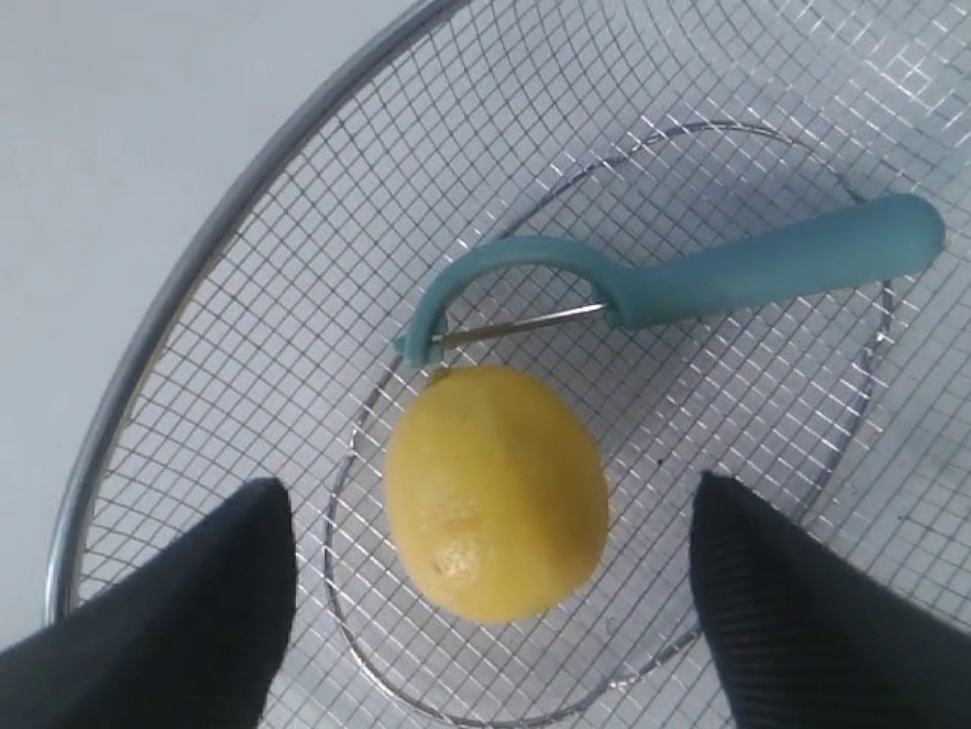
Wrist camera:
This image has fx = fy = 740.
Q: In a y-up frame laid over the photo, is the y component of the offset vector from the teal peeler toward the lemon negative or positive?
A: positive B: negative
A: B
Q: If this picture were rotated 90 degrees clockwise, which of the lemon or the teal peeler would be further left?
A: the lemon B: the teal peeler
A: A
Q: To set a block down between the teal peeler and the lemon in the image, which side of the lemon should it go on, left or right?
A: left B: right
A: B
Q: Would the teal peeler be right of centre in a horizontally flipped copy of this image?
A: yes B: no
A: B
